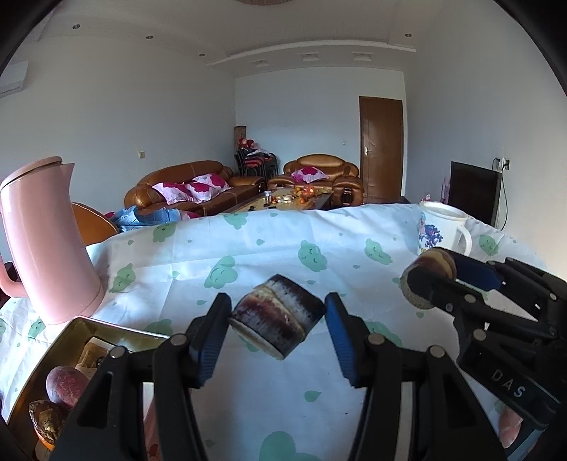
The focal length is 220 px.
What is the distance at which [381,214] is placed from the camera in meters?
0.404

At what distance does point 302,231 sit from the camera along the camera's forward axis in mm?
373

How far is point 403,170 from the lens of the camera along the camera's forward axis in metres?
3.568

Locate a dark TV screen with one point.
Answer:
(475,190)

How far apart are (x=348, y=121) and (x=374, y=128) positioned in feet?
1.734

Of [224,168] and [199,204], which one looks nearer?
[199,204]

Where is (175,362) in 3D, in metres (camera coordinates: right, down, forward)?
(-0.036, 0.042, 0.062)

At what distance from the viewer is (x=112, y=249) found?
313 millimetres

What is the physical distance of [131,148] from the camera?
206.2 centimetres

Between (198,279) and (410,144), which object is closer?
(198,279)

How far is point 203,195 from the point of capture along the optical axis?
2462 millimetres

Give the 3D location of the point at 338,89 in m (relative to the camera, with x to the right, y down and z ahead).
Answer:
(1.193, -2.962, 3.321)

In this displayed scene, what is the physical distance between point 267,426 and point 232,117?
4.905 meters

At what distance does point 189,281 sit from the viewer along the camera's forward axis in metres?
0.304

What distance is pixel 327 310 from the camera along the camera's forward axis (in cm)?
10.8

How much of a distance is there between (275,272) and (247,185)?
3138 millimetres

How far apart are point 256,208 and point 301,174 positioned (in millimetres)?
1818
